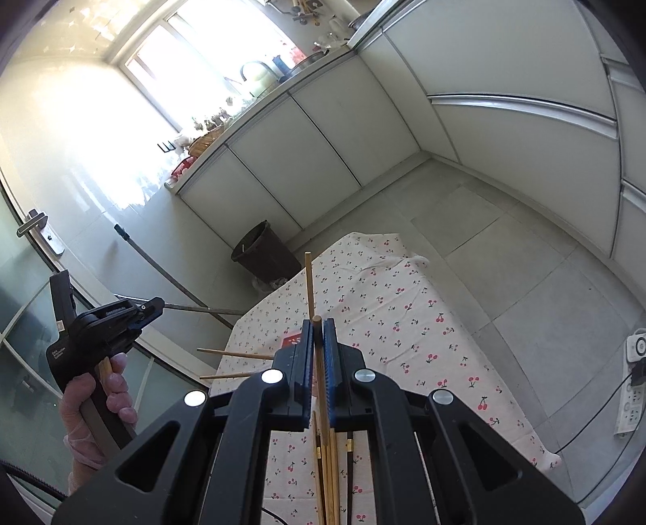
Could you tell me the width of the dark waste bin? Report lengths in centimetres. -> 21.7 centimeters.
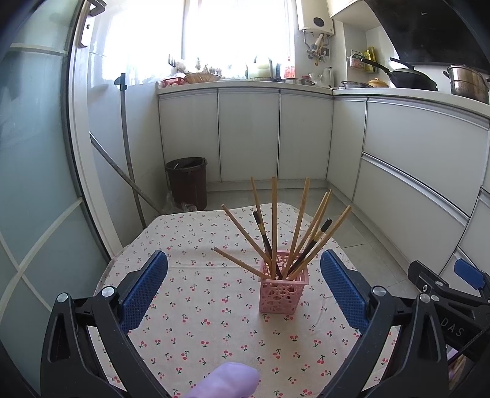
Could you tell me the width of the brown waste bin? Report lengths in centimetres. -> 22.0 centimeters.
